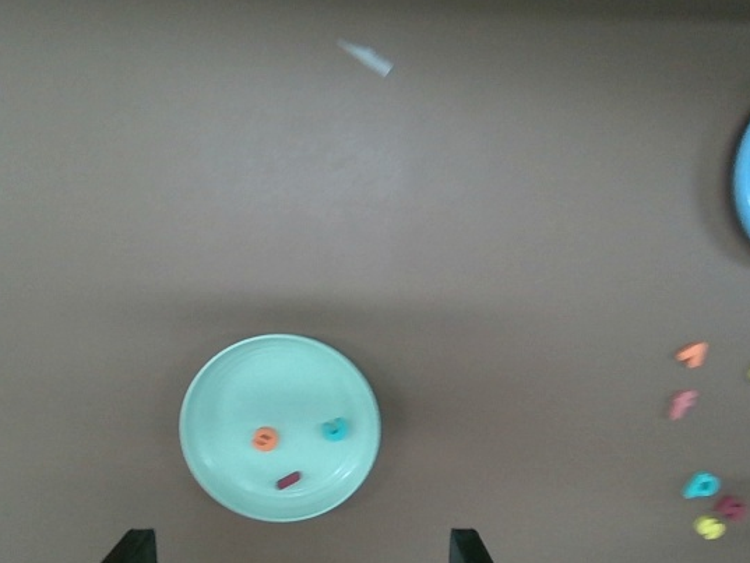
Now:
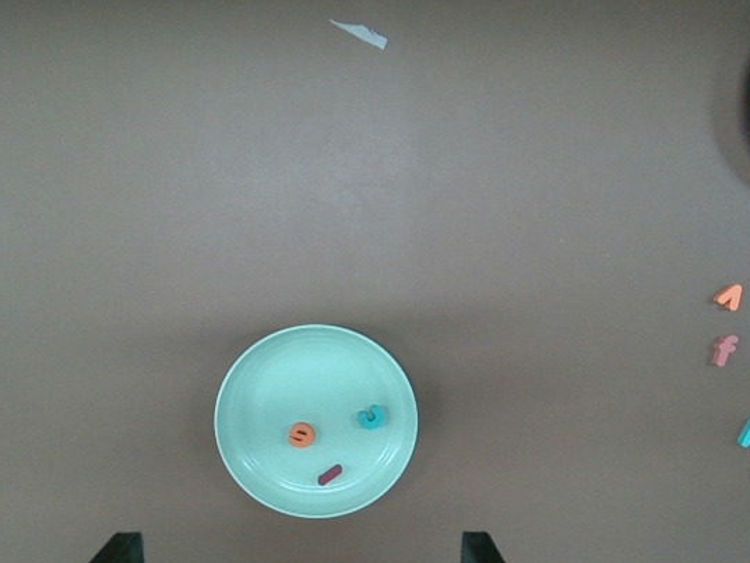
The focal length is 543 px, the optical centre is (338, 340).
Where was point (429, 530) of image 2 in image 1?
[379, 544]
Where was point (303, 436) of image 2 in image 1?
[267, 441]
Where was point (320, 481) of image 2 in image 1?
[278, 485]
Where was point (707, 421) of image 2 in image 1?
[656, 469]
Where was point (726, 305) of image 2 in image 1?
[689, 361]
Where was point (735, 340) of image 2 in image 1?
[693, 395]
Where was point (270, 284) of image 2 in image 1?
[251, 289]
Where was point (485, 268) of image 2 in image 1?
[461, 299]
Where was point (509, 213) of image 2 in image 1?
[490, 248]
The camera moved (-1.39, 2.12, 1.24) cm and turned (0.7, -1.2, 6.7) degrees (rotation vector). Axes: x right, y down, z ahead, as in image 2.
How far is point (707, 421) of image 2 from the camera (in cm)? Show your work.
Same point in image 1: (656, 469)
Lens distortion: small
With the camera's turn undone = (656, 469) rotated by (-0.7, 1.2, -6.7) degrees = (686, 438)
Shift in x = 686 - 707 = -21 px
Pixels from centre = 686 - 338 = 348 px
Depth = (focal length · move right - pixels from centre · move ahead) / shift = (543 · (-1.39) - 348 · 1.24) / (-21) = (-754.77 - 431.52) / (-21) = -1186.29 / (-21) = 56.5 cm
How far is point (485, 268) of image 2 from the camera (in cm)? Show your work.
Same point in image 1: (461, 299)
Lens distortion: small
With the camera's turn undone = (461, 299) rotated by (-0.7, 1.2, -6.7) degrees = (468, 291)
Shift in y = 291 - 268 = 23 px
Pixels from centre = 291 - 340 = -49 px
Depth = (focal length · move down - pixels from centre · move ahead) / shift = (543 · 2.12 - (-49) · 1.24) / 23 = (1151.16 - (-60.76)) / 23 = 1211.92 / 23 = 52.7 cm
